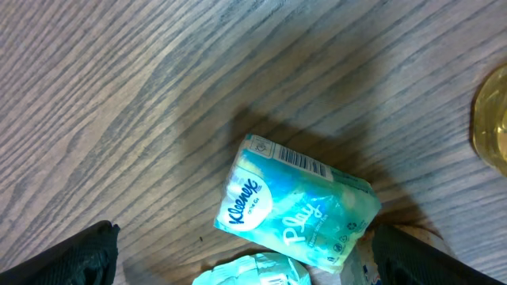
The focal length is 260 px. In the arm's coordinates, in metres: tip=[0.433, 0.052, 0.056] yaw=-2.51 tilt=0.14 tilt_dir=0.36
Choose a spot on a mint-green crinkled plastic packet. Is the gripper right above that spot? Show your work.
Mint-green crinkled plastic packet: at (298, 207)
Going straight down, the gripper lands at: (260, 186)
Error right in the image ≈ 0.019 m
Error up in the image ≈ -0.010 m
Image right, in the arm's axes = (cos(yaw), sin(yaw)) = (cos(-2.51), sin(-2.51)) = (-0.807, -0.590)
Image up, in the arm's axes = (-sin(yaw), cos(yaw)) = (0.590, -0.807)
Move = error right × image right + error up × image up = 0.019 × (-0.807, -0.590) + (-0.010) × (0.590, -0.807) = (-0.021, -0.003) m
Target = tip + move = (0.433, 0.052) + (-0.021, -0.003) = (0.412, 0.049) m
Distance to move = √((-0.021)² + (-0.003)²) = 0.021 m
Lined up (within 0.02 m)? 0.021 ≥ 0.02, so no
